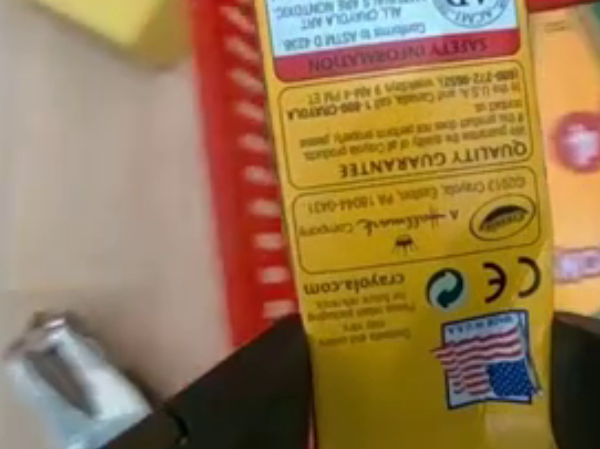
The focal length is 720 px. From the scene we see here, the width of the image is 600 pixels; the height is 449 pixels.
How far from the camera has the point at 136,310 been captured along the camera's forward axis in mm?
198

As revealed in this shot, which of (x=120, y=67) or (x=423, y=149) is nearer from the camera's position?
(x=423, y=149)

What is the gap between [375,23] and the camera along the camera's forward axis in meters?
0.096

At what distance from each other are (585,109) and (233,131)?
0.085 metres

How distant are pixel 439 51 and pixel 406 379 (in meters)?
0.045

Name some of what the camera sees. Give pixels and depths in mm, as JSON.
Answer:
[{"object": "yellow crayon box", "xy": [395, 118], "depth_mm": 96}]

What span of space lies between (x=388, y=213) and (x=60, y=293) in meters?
0.133

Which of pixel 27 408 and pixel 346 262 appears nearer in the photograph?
pixel 346 262

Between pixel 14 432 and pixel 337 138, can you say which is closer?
pixel 337 138

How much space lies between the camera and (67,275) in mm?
203

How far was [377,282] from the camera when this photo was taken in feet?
0.322

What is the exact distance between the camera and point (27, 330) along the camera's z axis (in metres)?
0.203

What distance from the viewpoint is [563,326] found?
93mm

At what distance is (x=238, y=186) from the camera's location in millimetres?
140

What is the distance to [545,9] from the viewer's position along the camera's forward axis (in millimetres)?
171

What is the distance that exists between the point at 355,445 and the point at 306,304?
0.068ft

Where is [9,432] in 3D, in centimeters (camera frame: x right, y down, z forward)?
(-7.8, 5.6, 20.2)

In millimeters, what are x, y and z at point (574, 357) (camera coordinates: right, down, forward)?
(35, 17, 89)
